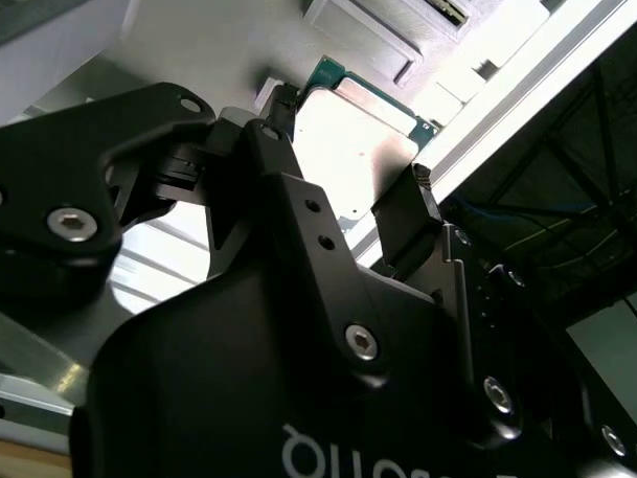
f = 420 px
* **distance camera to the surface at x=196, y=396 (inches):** 2.3
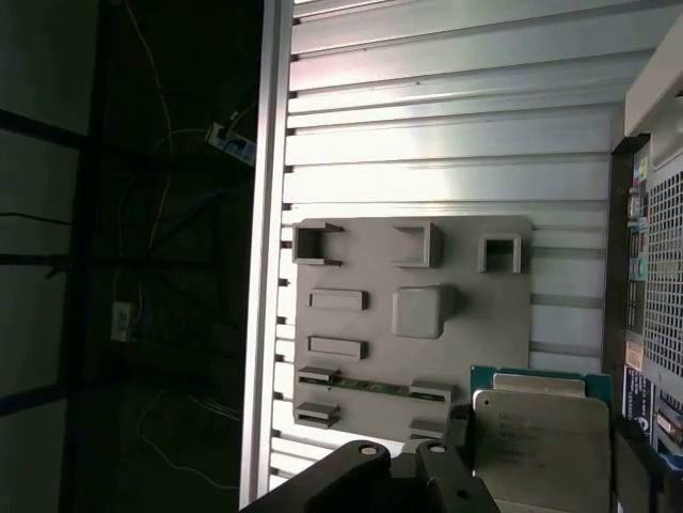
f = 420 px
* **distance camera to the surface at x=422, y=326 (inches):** 9.4
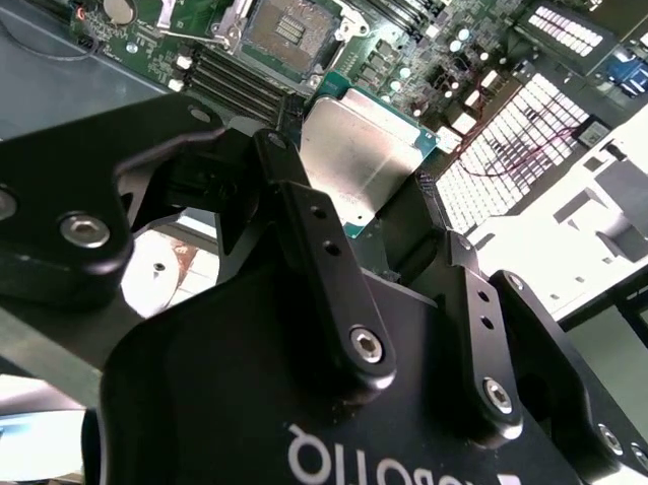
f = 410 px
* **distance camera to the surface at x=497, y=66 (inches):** 12.5
